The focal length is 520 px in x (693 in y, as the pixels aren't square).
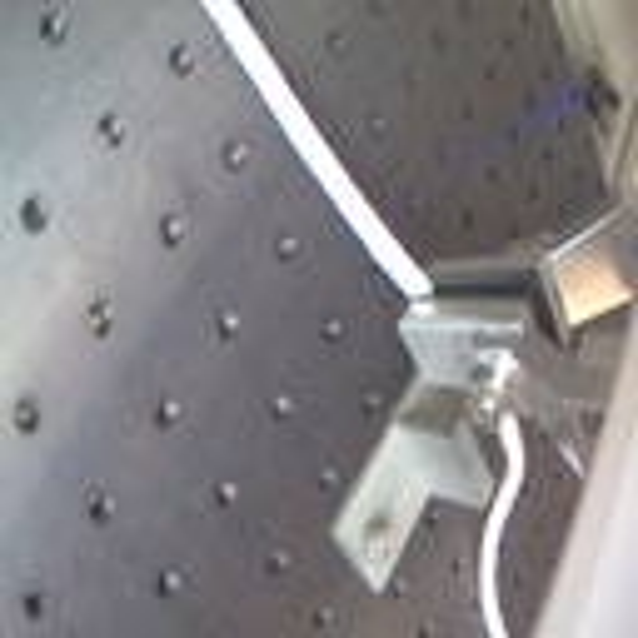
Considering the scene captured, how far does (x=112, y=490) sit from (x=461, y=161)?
151mm

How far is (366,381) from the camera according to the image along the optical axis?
0.534 feet

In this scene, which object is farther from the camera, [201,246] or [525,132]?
[525,132]

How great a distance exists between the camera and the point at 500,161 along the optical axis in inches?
8.28

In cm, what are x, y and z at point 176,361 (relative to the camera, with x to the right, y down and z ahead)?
(-3.4, 0.8, 12.5)

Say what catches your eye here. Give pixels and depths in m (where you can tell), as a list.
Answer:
- grey fixture (411, 485): 0.172 m
- cable (326, 176)

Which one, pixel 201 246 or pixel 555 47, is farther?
pixel 555 47

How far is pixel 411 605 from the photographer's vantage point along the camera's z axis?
177mm

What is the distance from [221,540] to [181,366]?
0.120 ft

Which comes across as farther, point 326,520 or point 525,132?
point 525,132

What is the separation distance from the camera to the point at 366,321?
162mm

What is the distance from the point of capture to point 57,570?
0.348ft

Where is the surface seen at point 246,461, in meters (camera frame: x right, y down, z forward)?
(-0.018, 0.029, 0.137)

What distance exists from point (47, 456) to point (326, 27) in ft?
0.40

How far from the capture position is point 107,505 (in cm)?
11.4

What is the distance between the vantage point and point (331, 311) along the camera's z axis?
15.4 centimetres

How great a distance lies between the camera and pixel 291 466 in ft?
0.48

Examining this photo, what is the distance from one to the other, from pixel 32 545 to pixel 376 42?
151 mm
